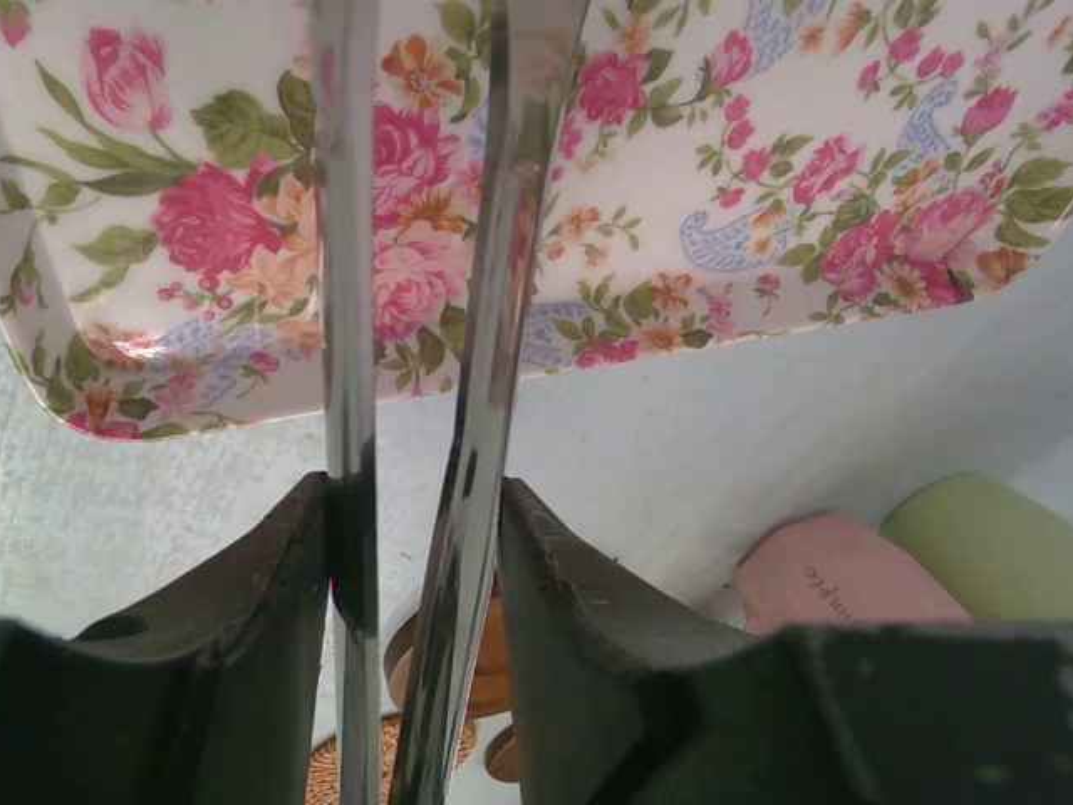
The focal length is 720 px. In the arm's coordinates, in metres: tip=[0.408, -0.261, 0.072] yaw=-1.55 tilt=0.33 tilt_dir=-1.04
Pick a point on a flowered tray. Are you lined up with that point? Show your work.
Flowered tray: at (830, 155)
Going straight down, the gripper lands at: (354, 330)
Gap right in the picture ≈ 0.133 m
Gap up in the picture ≈ 0.034 m
Picture right, in the arm's axes = (cos(yaw), sin(yaw)) = (cos(-1.55), sin(-1.55)) = (0.021, -1.000)
Picture up, in the arm's axes = (-sin(yaw), cos(yaw)) = (1.000, 0.021)
Move = gap right * picture right + gap up * picture up = 0.133 * (0.021, -1.000) + 0.034 * (1.000, 0.021) = (0.037, -0.132) m
Target = tip + move = (0.408, -0.261) + (0.037, -0.132) = (0.445, -0.393) m
Distance to move = sqrt(0.037^2 + (-0.132)^2) = 0.137 m
Lined up (within 0.02 m)? 0.137 >= 0.02, so no
